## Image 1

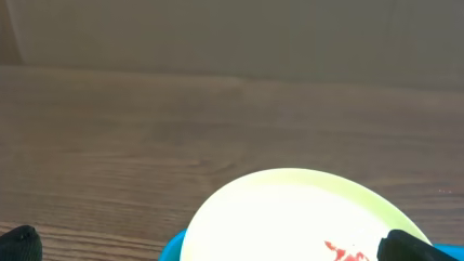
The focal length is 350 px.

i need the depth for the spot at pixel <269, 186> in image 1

31.6 cm

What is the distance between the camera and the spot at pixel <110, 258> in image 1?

29.3 cm

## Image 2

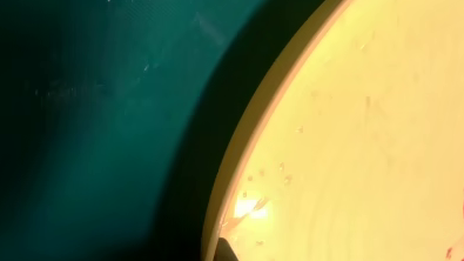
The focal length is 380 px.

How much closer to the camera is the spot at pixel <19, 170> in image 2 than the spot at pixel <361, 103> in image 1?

47.7 cm

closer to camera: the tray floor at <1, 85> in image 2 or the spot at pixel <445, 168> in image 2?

the tray floor at <1, 85> in image 2

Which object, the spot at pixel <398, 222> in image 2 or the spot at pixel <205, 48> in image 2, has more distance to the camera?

the spot at pixel <398, 222> in image 2

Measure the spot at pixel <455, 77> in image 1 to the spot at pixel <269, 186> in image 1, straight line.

45.4 cm

